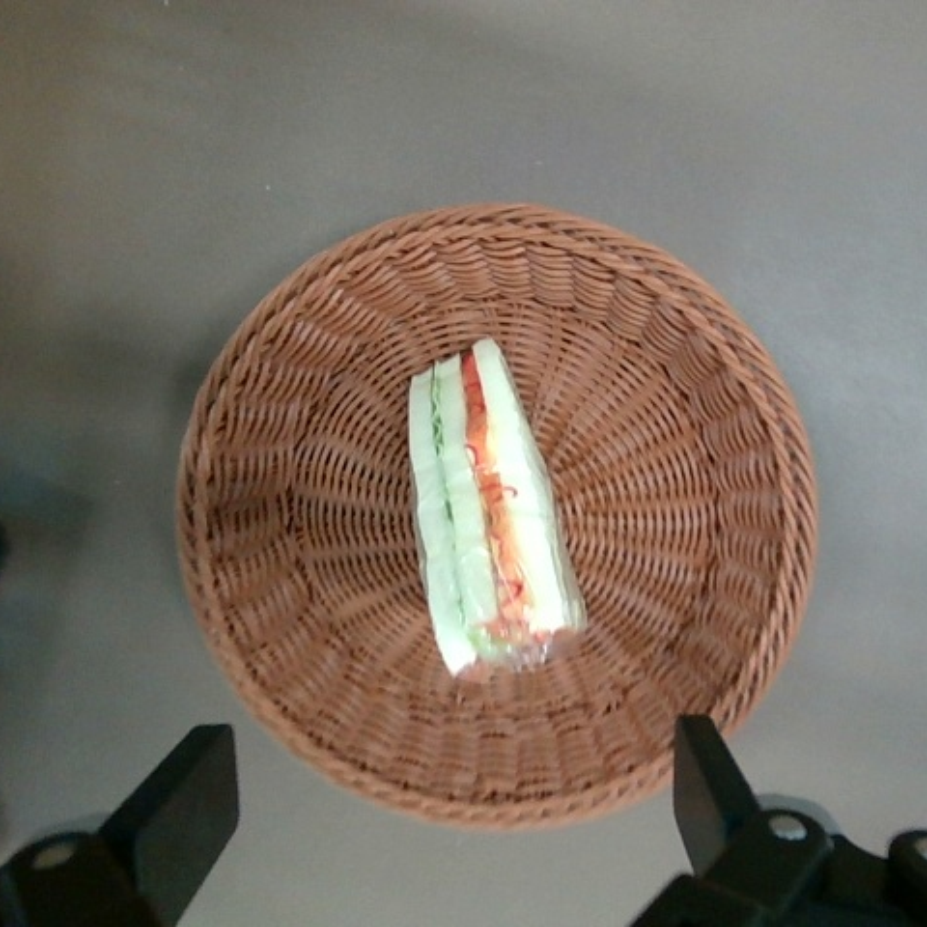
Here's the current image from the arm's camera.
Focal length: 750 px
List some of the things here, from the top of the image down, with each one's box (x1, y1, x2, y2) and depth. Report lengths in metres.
brown wicker basket: [178, 205, 815, 829], 0.375 m
wrapped sandwich: [409, 340, 585, 678], 0.277 m

